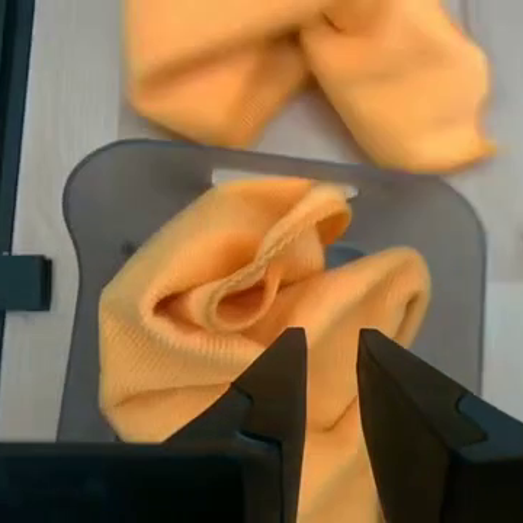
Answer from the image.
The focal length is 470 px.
Centering the tool tip on the dark grey bin at (448, 231) calls for a sideways translation of 7.3 centimetres right.
The approach-axis offset between the TCP and the dark grey bin at (448, 231) is 14.2 centimetres.
